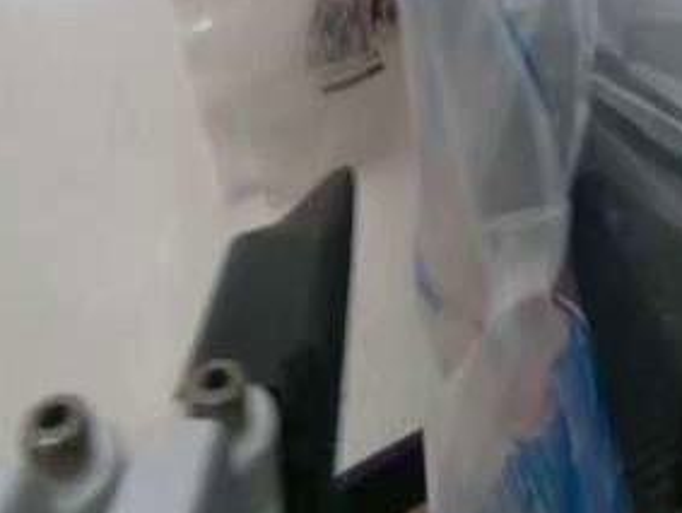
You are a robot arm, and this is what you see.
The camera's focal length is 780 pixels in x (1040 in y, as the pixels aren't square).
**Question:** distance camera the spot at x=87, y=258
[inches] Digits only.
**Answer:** 18.3

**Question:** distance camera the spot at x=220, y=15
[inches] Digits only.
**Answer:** 16.8

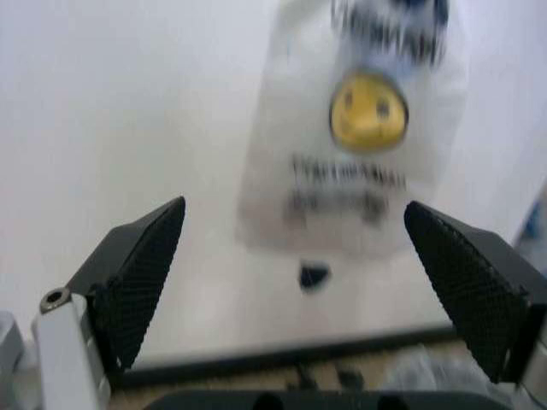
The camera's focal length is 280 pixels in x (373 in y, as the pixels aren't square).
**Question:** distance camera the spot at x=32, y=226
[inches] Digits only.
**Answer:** 12.9

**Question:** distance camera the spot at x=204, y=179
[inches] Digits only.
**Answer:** 14.5

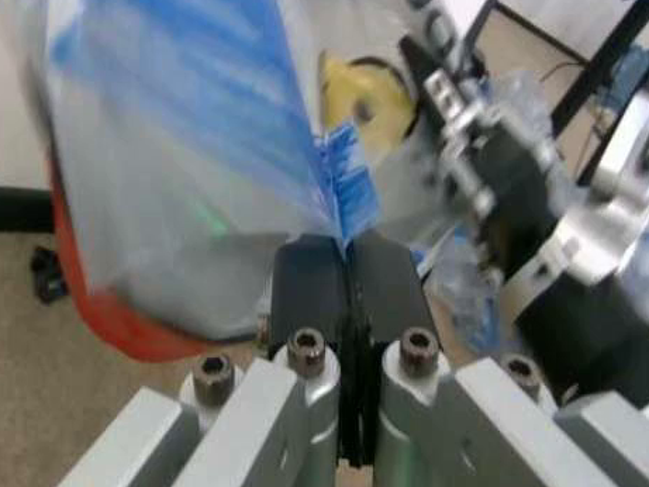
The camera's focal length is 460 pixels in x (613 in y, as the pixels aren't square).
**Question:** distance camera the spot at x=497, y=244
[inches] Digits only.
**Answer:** 9.0

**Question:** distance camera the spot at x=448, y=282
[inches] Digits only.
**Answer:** 35.9

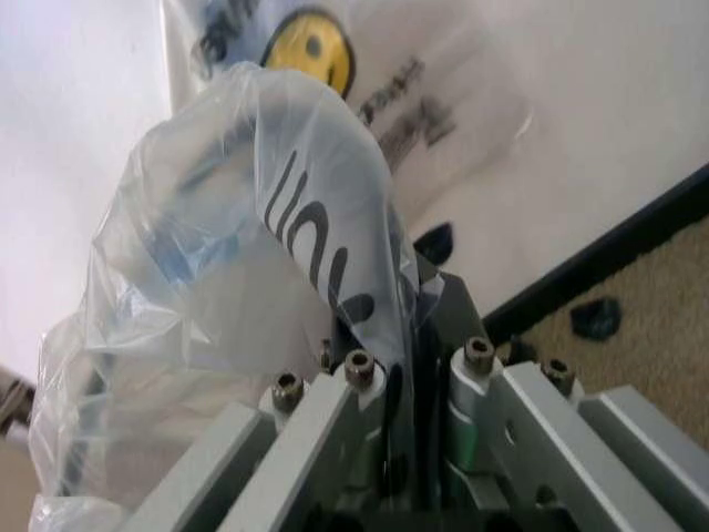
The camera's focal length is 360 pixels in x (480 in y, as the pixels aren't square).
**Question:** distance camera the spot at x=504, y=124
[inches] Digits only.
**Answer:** 14.7

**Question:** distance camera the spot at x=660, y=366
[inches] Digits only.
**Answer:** 15.0

